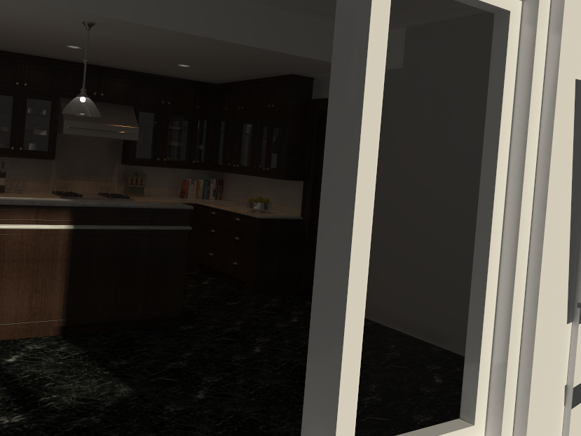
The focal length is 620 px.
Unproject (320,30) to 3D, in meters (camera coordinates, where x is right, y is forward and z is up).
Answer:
(0.30, 6.02, 1.86)

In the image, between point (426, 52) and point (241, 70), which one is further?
point (241, 70)

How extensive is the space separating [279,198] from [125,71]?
2.63 metres

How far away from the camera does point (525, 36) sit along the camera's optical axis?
80.6 inches

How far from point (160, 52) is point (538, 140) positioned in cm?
508

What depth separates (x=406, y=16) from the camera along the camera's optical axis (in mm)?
5622

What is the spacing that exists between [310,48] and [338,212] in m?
4.59

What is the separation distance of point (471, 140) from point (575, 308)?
3.34 meters

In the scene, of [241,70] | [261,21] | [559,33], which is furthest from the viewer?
[241,70]

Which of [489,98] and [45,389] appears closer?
[489,98]

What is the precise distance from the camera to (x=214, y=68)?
7.26 meters

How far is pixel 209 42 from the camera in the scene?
18.4ft

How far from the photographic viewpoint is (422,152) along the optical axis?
5.84 m

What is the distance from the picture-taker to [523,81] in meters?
2.06

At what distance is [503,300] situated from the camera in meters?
2.12

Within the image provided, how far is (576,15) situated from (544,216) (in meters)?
0.70

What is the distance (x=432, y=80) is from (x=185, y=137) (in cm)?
407

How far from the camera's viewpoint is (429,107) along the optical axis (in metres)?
5.78

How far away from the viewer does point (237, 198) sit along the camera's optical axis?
8.86 m

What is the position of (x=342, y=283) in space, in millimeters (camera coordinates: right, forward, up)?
(140, 1685, -176)

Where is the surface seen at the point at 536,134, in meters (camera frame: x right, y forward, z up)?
(0.84, 2.07, 0.28)

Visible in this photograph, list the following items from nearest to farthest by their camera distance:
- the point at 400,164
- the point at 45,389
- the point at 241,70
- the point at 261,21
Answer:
the point at 45,389, the point at 261,21, the point at 400,164, the point at 241,70

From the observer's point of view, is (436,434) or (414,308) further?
(414,308)
